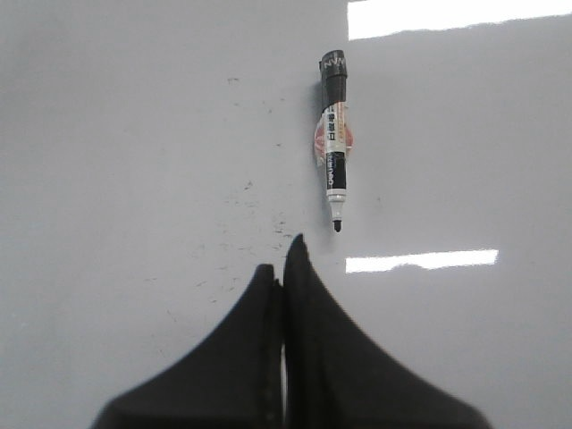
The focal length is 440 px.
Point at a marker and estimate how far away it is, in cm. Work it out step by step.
Pixel: (332, 64)
Endpoints: (332, 51), (341, 229)
Apparent span = sqrt((341 - 332)**2 + (229 - 51)**2) = 178 px
True span ~ 13.7 cm
Distance = focal length * true span / apparent span = 440 * 13.7 / 178 = 33.9 cm
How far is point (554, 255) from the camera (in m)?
0.322
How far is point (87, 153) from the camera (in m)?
0.368
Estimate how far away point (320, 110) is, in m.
0.362
